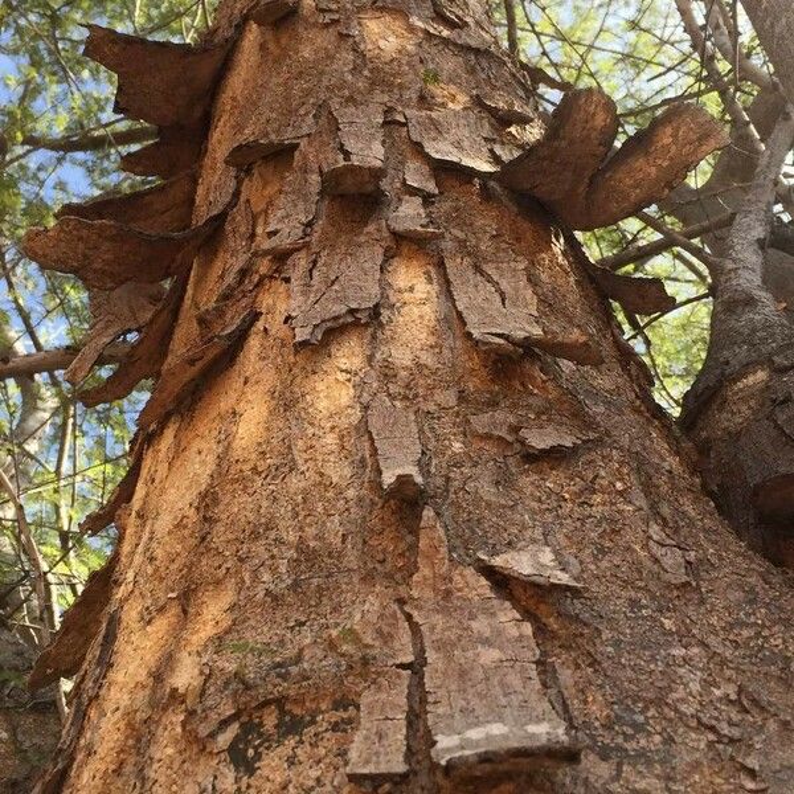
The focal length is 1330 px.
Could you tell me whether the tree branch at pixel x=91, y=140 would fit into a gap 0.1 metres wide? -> Yep
